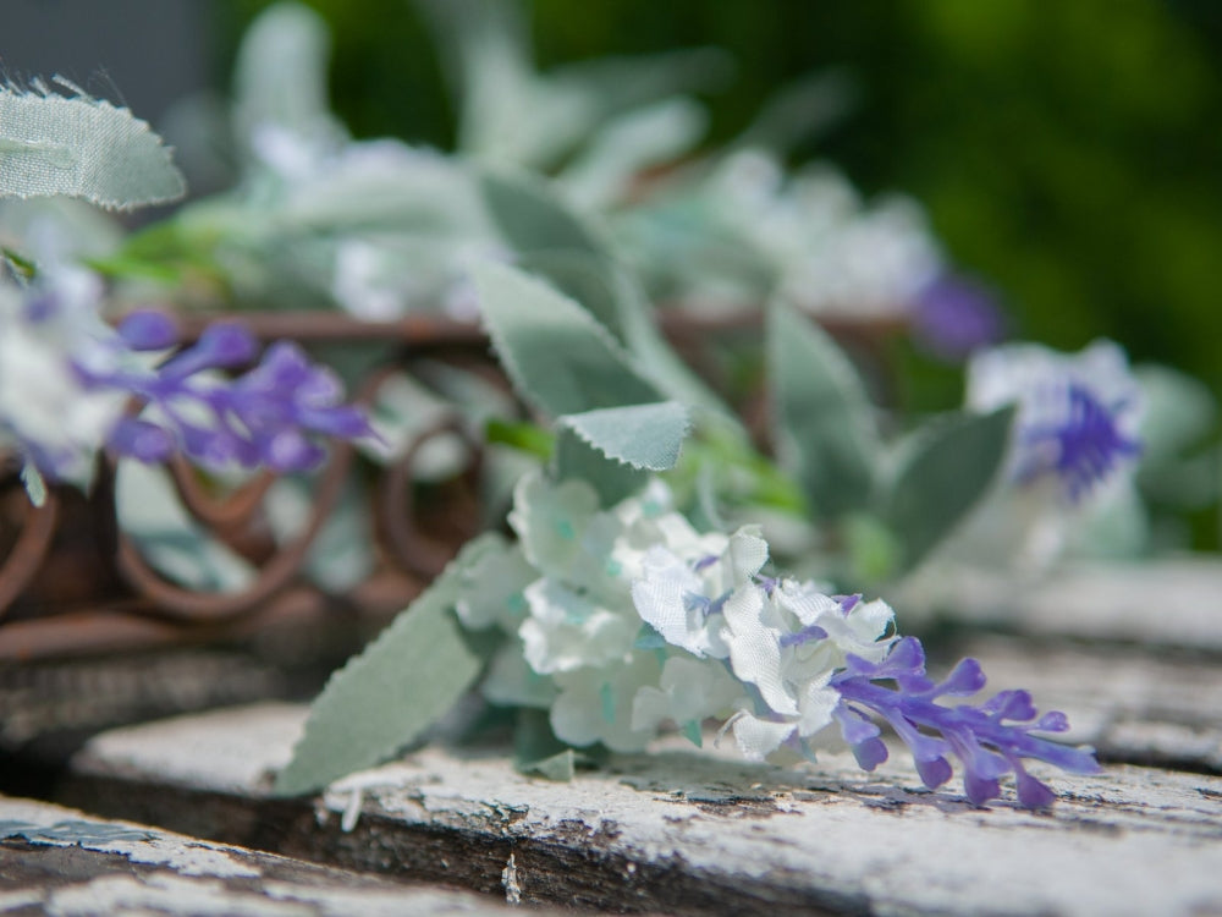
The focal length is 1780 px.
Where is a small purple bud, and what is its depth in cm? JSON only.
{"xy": [213, 351], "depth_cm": 20.9}
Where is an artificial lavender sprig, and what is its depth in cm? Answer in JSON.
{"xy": [225, 405], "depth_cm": 21.3}
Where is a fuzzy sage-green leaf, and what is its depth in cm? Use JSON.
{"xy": [390, 687], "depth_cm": 23.0}
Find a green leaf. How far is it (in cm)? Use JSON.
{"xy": [592, 283], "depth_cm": 25.9}
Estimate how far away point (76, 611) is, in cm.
25.3
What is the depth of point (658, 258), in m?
0.37
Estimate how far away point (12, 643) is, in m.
0.24
